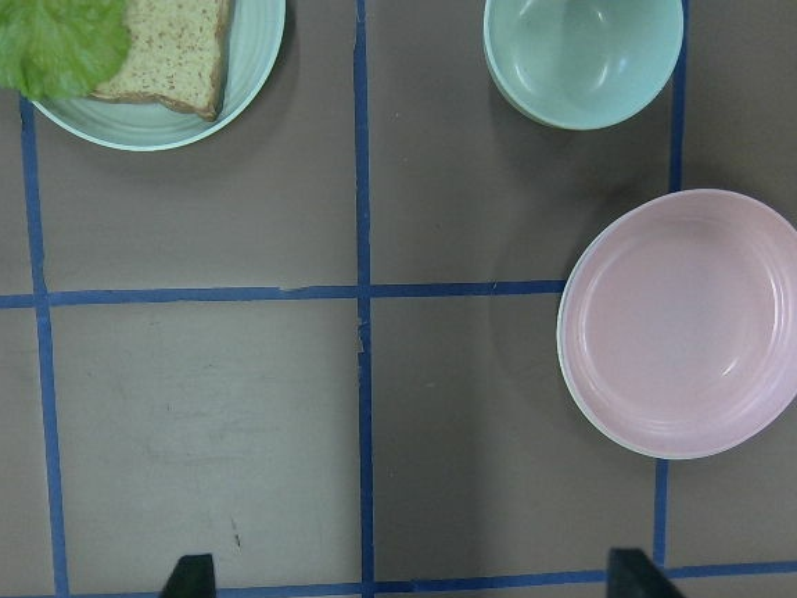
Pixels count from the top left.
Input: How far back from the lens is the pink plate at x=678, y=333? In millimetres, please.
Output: The depth is 503 mm.
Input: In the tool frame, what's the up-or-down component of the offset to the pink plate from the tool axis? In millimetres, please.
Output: It's 20 mm up.
